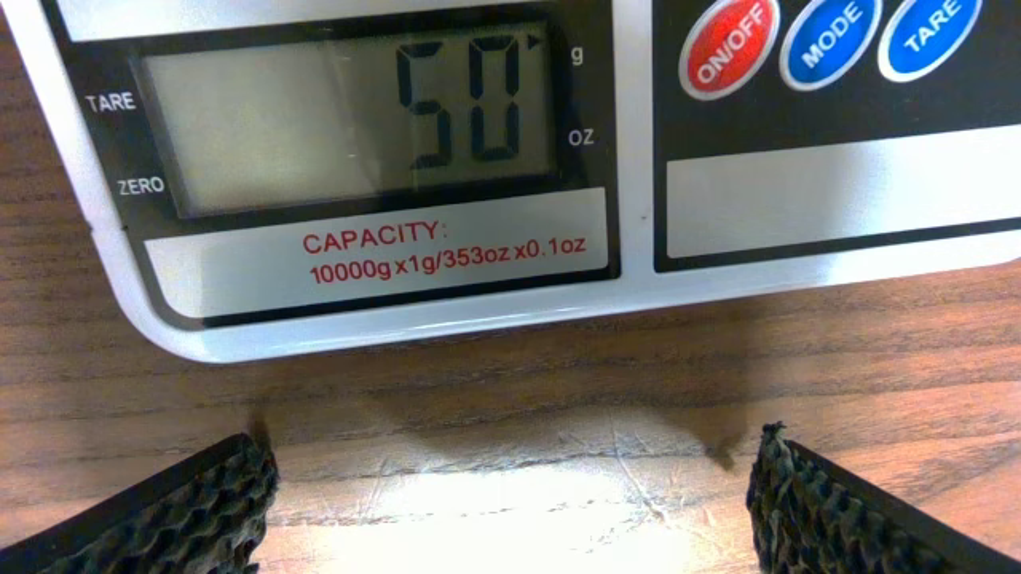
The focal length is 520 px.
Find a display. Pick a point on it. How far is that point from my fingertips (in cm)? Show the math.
Where the fingertips would meet: pixel (508, 470), depth ≈ 9.5 cm
Display: pixel (307, 121), depth ≈ 6.8 cm
Ahead = object depth - fingertip depth = 6.8 - 9.5 = -2.7 cm
Right of the fingertips ≈ -2.6 cm
Down from the fingertips ≈ -5.6 cm
Distance = sqrt(ahead^2 + right^2 + down^2) = sqrt((-2.7)^2 + (-2.6)^2 + (-5.6)^2) = 6.7 cm
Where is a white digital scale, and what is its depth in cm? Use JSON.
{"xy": [374, 172], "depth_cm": 7.1}
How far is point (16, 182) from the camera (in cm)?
8.3
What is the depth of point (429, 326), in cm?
7.9
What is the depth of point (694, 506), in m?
0.109
